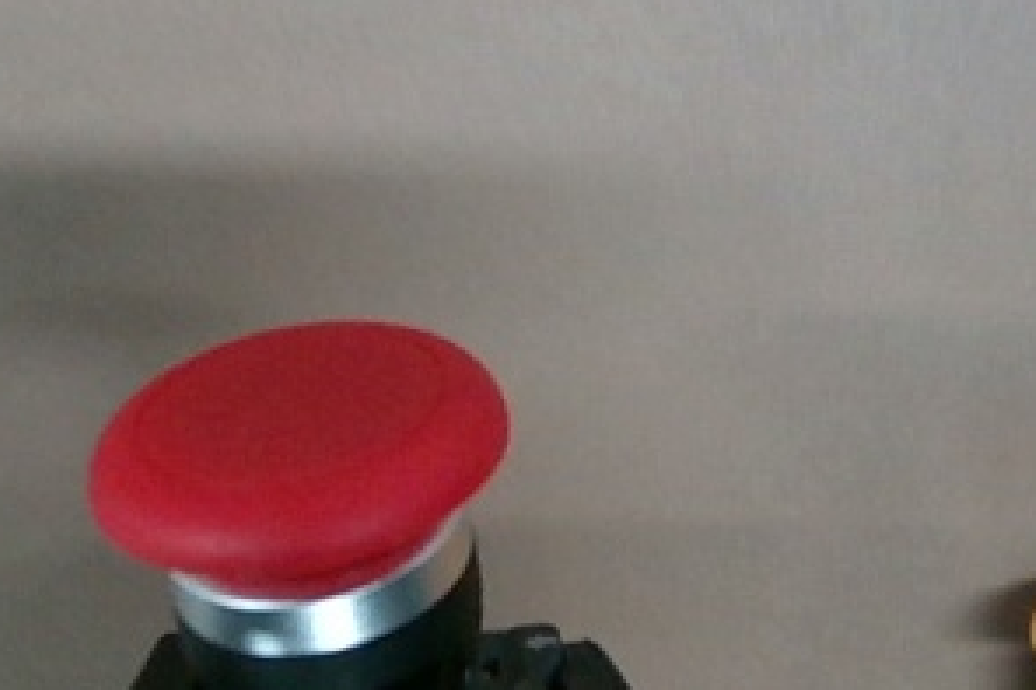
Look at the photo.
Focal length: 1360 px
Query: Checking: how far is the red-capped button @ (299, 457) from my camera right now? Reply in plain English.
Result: The distance between the lens and the red-capped button @ (299, 457) is 11.7 cm.
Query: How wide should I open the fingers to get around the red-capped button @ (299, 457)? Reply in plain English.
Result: A gripper closing on the red-capped button @ (299, 457) needs an opening of about 3.6 cm.
